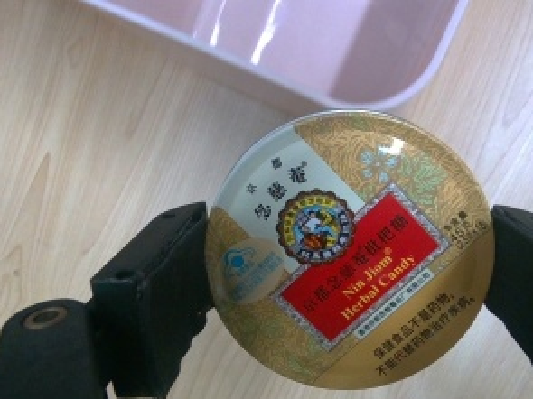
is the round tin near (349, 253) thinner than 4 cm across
nope

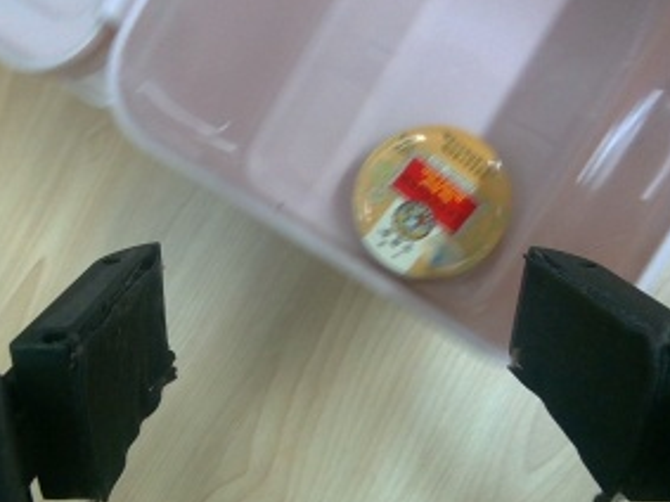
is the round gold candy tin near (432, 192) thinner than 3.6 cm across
nope

